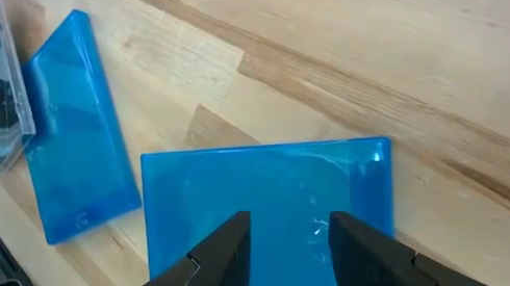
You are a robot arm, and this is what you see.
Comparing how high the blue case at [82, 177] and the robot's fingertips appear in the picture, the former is higher.
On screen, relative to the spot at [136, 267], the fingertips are higher.
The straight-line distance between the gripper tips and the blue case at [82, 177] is 0.244 meters.
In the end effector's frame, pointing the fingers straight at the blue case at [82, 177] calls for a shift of 0.166 meters to the left and 0.048 meters down.
